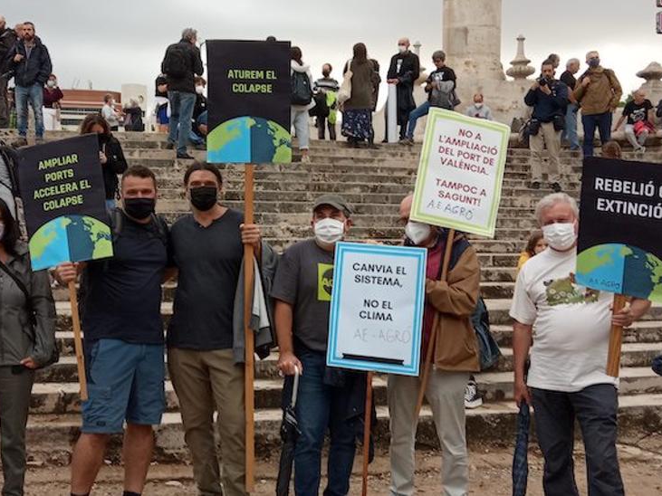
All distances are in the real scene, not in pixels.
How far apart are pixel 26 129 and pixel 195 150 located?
101 inches

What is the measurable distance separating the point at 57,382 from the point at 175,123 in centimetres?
710

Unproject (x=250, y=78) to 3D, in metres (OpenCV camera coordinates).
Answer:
(-0.44, -0.92, 4.91)

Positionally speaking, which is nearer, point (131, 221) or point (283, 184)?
point (131, 221)

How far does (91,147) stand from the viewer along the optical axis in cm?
489

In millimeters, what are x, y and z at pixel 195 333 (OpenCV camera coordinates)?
(-725, 458, 4794)

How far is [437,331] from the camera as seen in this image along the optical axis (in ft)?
16.1

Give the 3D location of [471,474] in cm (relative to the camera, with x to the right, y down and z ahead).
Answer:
(93, 151, 617)

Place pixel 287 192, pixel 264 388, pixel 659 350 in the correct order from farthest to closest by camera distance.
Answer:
1. pixel 287 192
2. pixel 659 350
3. pixel 264 388

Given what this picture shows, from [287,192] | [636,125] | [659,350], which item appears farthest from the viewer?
[636,125]

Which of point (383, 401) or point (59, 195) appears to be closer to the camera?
point (59, 195)

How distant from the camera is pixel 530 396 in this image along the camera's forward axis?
16.2ft

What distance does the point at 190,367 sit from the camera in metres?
4.86

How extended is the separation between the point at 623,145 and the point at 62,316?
1530 cm

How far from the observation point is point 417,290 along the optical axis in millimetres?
4791

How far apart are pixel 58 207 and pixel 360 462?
2.85 meters

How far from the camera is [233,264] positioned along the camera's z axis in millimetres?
4839

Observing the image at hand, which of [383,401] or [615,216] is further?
[383,401]

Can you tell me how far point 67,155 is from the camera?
4.83 metres

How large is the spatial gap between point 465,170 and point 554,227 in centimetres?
57

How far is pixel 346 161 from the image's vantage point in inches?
562

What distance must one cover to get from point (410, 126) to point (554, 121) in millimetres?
2485

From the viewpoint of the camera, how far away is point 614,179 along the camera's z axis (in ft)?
15.2
